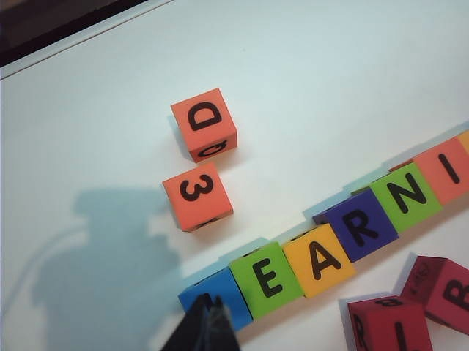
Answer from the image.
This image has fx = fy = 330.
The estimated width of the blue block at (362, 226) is 4.9 cm.
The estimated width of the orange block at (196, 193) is 4.9 cm.
